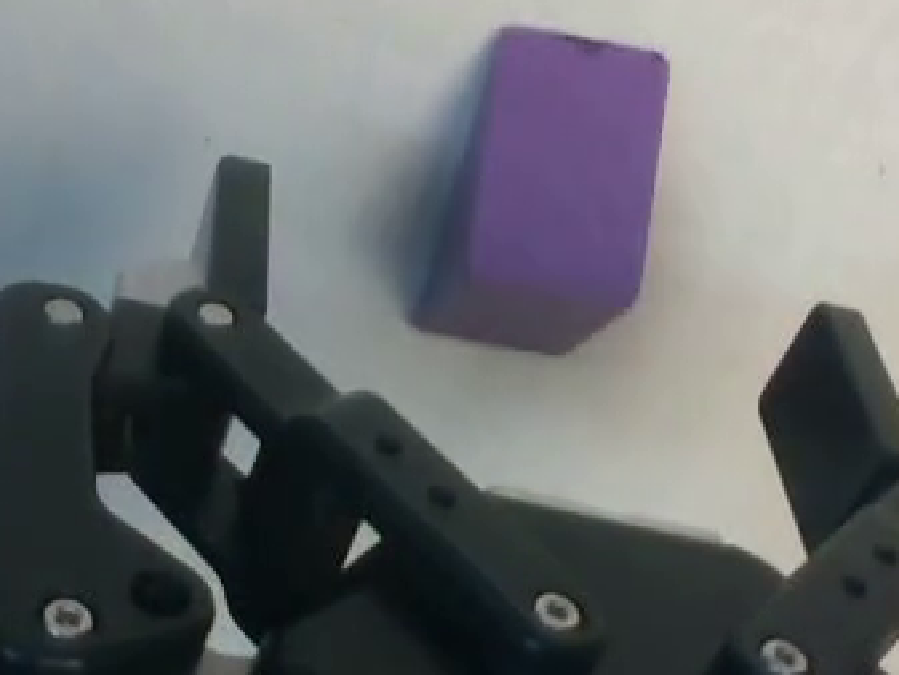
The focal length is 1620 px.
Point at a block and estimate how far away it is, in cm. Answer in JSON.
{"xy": [545, 236], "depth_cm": 25.8}
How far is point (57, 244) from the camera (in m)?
0.287
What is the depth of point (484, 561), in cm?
14.3
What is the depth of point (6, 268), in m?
0.290
